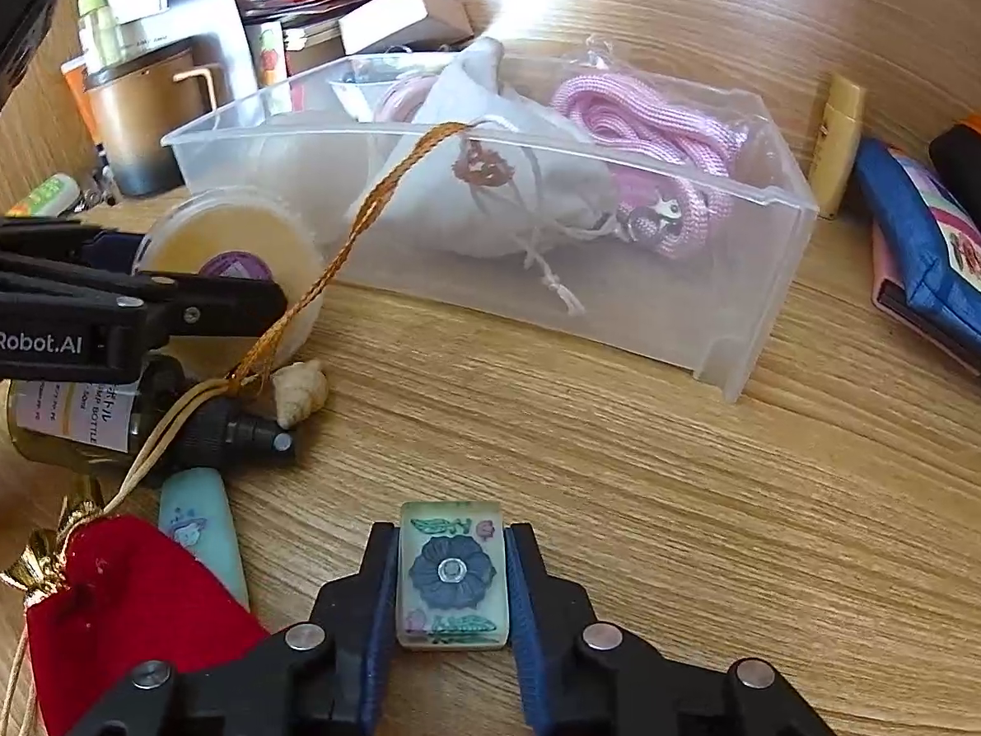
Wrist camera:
| farther from viewpoint the bin vs the shell | The shell |
| camera-nearest of the teal case and the red pouch | The red pouch |
| object width the shell | 19 mm |
| the small flower-patterned tile distance from lens | 113 mm |
| dist the red pouch at pixel (126, 611) to the small flower-patterned tile at pixel (451, 575) | 80 mm |
